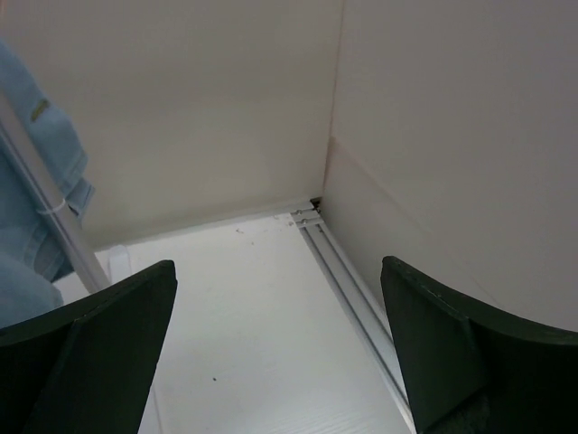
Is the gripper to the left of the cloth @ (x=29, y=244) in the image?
no
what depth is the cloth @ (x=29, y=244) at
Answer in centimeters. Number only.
29.8
